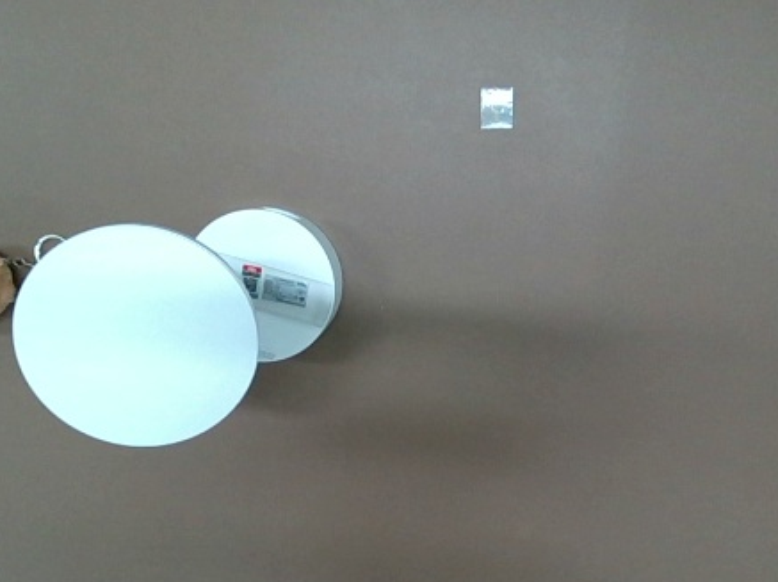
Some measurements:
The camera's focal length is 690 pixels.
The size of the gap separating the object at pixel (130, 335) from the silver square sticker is 14 cm.
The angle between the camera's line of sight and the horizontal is 80 deg.
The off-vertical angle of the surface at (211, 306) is 78 deg.
